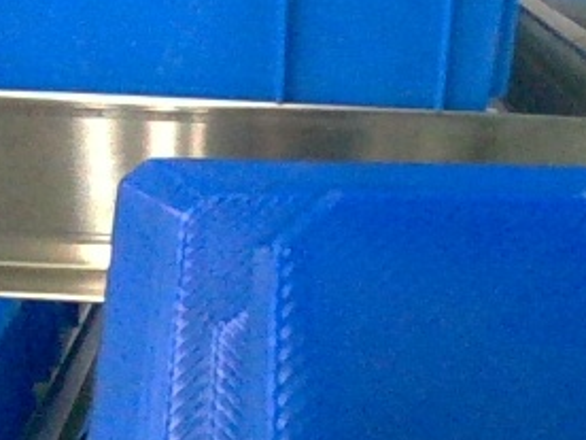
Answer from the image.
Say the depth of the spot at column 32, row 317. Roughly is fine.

102 cm

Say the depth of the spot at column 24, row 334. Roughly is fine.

100 cm

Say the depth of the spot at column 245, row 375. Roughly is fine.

7 cm

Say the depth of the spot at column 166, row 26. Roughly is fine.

35 cm

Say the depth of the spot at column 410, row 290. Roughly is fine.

7 cm

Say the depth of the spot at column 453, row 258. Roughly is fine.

7 cm

